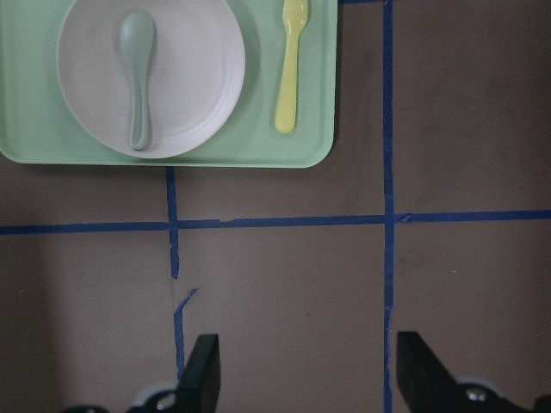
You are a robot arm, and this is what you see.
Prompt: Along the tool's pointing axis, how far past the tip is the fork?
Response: 28.8 cm

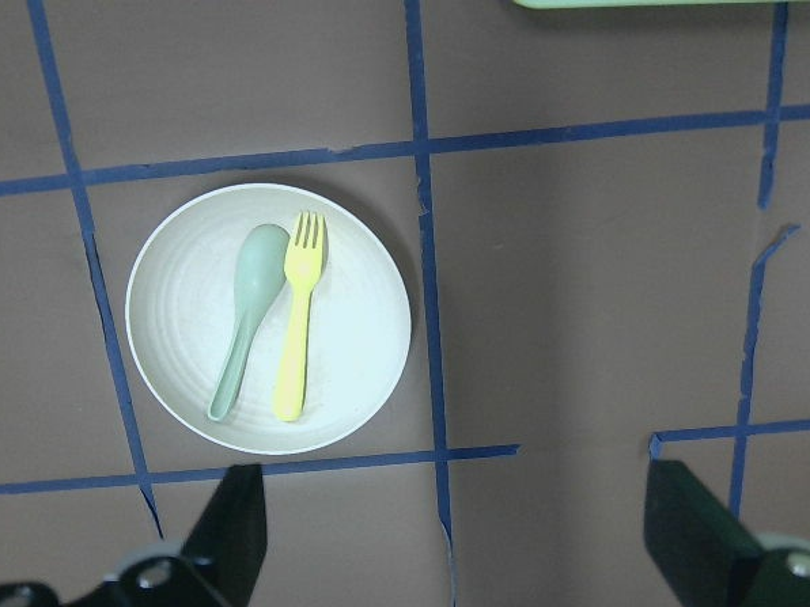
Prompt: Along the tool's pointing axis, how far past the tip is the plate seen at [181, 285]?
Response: 30.2 cm

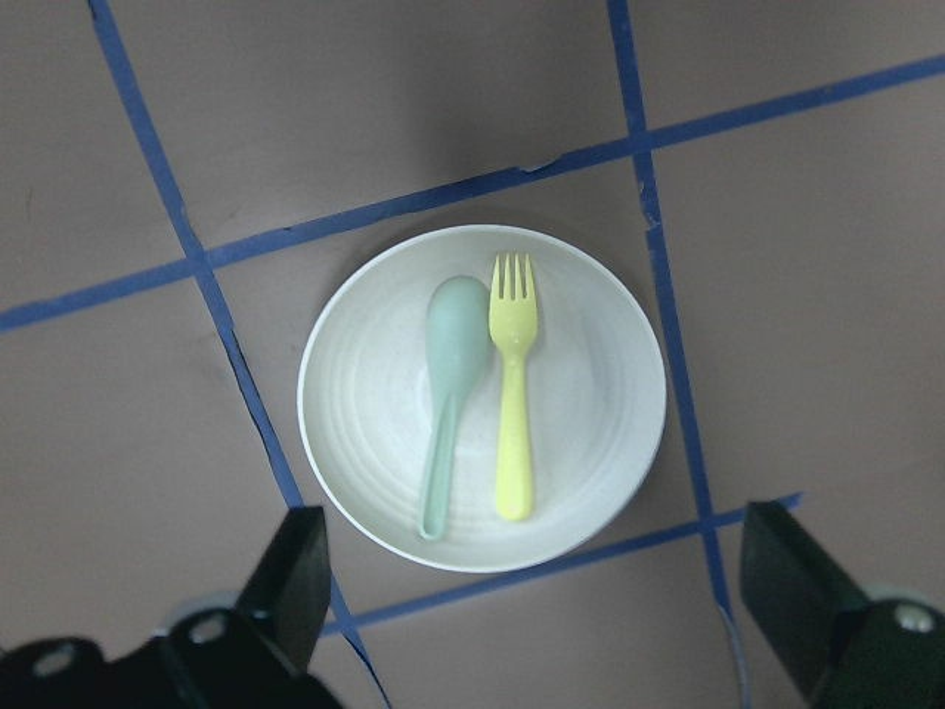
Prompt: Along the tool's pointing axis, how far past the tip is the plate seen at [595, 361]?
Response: 24.0 cm

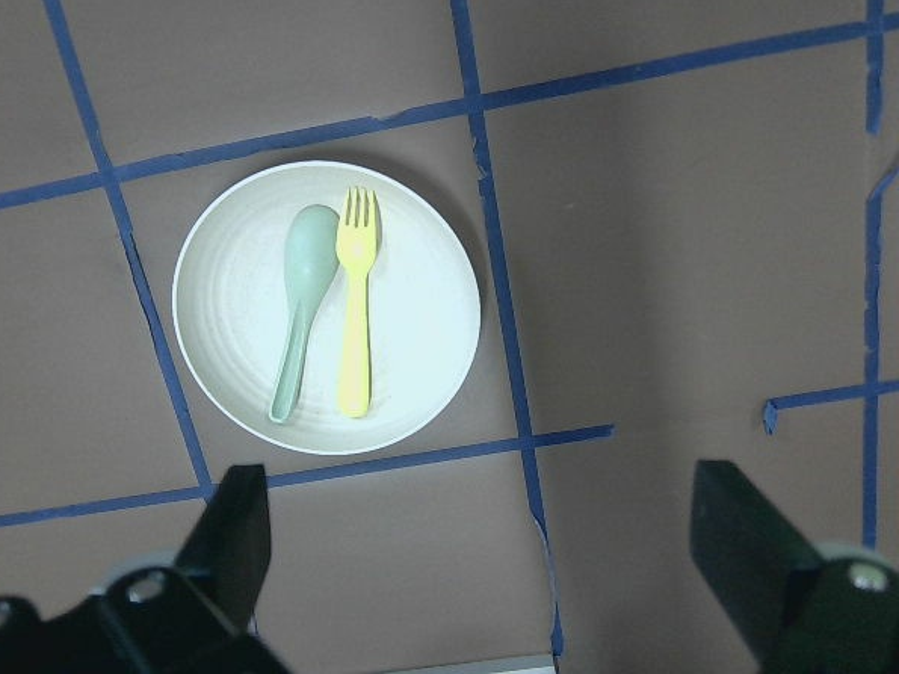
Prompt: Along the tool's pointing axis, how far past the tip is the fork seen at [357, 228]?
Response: 29.7 cm

